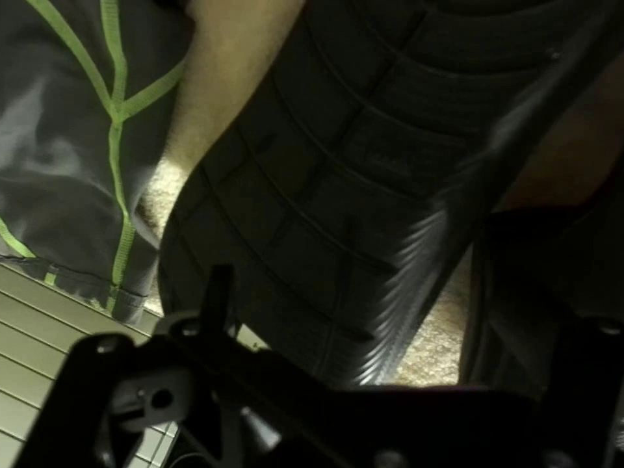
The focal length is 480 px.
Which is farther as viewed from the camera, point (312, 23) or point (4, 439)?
point (4, 439)

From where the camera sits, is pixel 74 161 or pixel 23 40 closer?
pixel 23 40

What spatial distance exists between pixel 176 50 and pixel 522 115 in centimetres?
13.8

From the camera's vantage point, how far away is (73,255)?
0.27m

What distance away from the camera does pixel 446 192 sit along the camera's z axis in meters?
0.14

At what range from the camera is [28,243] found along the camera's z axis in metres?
0.28

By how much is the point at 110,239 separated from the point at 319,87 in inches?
6.66

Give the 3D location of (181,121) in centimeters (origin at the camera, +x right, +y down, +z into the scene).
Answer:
(-6.2, -5.3, 22.1)

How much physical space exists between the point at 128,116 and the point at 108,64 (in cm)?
2.4

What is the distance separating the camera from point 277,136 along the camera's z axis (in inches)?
6.37

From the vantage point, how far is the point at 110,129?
21.7 cm

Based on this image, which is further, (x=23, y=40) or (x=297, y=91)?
(x=23, y=40)

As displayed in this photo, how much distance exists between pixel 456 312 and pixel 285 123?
0.478 feet

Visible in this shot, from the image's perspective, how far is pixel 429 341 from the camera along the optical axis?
0.27 m

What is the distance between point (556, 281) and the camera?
0.16 metres

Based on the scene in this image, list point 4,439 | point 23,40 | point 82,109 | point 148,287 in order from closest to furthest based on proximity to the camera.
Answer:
point 23,40
point 82,109
point 148,287
point 4,439

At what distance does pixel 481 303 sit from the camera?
0.20 meters

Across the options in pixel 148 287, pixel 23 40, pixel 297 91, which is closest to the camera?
pixel 297 91

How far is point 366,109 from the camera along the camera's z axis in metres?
0.14

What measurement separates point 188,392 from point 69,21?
0.16 m

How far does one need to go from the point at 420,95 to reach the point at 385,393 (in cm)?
8.3

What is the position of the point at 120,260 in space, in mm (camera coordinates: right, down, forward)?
(-110, 15, 266)

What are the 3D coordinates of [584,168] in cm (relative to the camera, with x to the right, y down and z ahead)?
(10.6, -2.6, 19.7)
